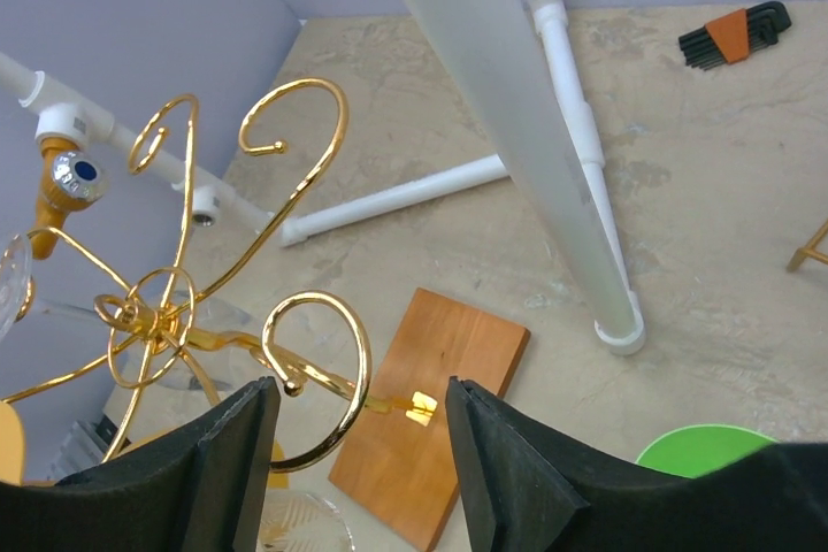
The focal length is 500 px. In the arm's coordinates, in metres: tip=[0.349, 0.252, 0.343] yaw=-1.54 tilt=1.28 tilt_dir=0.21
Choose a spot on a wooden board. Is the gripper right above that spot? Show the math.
Wooden board: pixel (455, 339)
Where the gripper would land: (573, 452)
Offset right in the picture ~ -0.085 m
Offset up in the picture ~ 0.104 m
Picture right, in the arm's axes = (cos(yaw), sin(yaw)) = (cos(-1.54), sin(-1.54)) = (0.031, -1.000)
Picture up, in the arm's axes = (-sin(yaw), cos(yaw)) = (1.000, 0.031)
Move = offset right * picture right + offset up * picture up = -0.085 * (0.031, -1.000) + 0.104 * (1.000, 0.031) = (0.101, 0.088) m
Goal = tip + move = (0.349, 0.252) + (0.101, 0.088) = (0.450, 0.340) m
Distance to move = sqrt(0.101**2 + 0.088**2) = 0.134 m
Lined up (within 0.02 m)? 0.134 >= 0.02, so no
